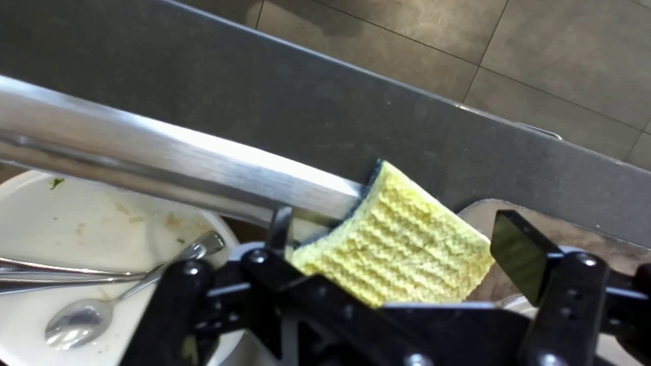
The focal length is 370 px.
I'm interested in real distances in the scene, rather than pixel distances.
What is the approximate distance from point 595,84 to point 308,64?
1.255 metres

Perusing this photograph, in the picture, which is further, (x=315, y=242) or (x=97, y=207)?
(x=97, y=207)

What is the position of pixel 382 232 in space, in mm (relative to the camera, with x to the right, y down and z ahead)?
(24, 21, 163)

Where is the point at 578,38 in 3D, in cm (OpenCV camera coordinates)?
(70.8, -40.7, 105.0)

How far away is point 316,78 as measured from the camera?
16.1 cm

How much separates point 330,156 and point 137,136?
0.082 meters

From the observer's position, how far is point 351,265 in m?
0.168

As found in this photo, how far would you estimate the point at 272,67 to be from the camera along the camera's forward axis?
0.157 meters

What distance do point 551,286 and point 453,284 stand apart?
0.079m

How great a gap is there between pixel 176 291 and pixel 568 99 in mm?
1289

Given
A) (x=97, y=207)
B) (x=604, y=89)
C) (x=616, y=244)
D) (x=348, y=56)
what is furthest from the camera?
(x=604, y=89)

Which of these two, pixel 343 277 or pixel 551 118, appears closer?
pixel 343 277

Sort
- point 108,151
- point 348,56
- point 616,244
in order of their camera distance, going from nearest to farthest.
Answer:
point 108,151 < point 616,244 < point 348,56

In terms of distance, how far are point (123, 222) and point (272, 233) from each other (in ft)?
0.702

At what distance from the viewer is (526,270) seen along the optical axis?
0.443ft

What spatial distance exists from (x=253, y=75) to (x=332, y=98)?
0.035 meters

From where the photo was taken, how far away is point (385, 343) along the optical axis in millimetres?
73

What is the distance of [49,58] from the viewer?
144mm

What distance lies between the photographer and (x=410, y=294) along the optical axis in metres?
0.173

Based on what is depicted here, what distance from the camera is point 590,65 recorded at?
107.7cm

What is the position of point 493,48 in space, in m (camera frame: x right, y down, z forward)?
(0.462, -0.376, 1.033)

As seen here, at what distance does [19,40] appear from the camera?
141 millimetres
